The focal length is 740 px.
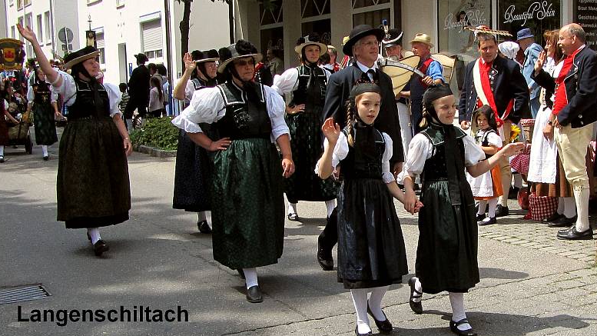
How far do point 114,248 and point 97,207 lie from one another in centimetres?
61

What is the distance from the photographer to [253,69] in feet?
18.7

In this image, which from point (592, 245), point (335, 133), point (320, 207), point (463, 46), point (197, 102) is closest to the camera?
point (335, 133)

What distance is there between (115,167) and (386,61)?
2864 mm

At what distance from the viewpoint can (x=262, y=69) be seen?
9.25 metres

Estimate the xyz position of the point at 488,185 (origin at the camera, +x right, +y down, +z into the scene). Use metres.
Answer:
(2.06, 0.19, 8.04)

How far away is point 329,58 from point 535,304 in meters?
4.53

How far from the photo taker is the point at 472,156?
16.2 feet

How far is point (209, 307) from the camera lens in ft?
17.9

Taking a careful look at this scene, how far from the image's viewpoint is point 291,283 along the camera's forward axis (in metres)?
6.10

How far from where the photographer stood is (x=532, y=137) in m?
8.70

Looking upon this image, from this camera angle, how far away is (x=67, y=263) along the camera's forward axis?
6817 millimetres

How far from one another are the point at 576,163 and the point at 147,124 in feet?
38.2

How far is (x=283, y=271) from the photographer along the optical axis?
647cm

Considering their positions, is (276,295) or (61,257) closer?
(276,295)

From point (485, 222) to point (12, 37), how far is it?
46378mm

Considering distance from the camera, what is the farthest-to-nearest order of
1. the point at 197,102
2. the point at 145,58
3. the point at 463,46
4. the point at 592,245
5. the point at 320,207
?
1. the point at 145,58
2. the point at 463,46
3. the point at 320,207
4. the point at 592,245
5. the point at 197,102

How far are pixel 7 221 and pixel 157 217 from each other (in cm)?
176

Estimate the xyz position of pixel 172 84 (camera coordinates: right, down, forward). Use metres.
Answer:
(-3.99, -2.62, 23.41)

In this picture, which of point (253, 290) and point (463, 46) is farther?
point (463, 46)

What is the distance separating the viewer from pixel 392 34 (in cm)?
991

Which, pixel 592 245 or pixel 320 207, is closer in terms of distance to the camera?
pixel 592 245

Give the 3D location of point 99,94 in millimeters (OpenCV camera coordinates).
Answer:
(-1896, -695, 7049)
